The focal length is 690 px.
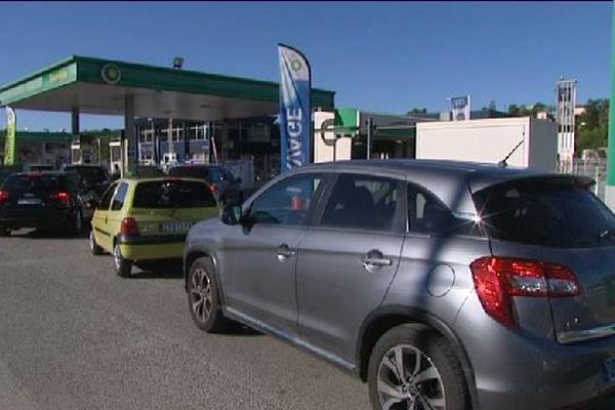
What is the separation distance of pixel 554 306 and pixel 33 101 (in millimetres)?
36334

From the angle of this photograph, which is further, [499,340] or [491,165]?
[491,165]

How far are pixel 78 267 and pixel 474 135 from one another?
8.72 metres

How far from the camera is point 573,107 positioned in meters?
38.2

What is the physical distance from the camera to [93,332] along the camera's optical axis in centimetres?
708

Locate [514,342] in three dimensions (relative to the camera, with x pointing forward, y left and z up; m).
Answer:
(3.79, -1.13, -0.75)

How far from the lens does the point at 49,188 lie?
16453mm

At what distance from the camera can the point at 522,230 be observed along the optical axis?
13.3 feet

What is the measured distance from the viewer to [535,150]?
14.6m

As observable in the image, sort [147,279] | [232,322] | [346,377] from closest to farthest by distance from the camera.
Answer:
[346,377] → [232,322] → [147,279]

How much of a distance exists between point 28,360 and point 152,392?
153cm

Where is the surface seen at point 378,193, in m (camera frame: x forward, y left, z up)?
(4.89, -0.50, 0.08)

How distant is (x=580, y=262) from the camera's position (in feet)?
13.1

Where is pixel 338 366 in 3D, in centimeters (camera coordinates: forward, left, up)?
(493, -22, -115)

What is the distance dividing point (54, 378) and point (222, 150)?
189 feet

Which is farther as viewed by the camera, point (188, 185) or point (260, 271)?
point (188, 185)

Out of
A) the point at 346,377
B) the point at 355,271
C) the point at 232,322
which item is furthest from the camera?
the point at 232,322

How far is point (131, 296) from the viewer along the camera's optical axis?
29.5ft

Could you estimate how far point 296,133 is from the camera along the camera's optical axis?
535 inches

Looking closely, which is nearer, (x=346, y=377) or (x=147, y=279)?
(x=346, y=377)

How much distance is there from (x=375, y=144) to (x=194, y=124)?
3023 centimetres

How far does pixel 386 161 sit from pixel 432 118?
149 feet

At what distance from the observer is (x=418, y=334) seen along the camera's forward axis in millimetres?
4211
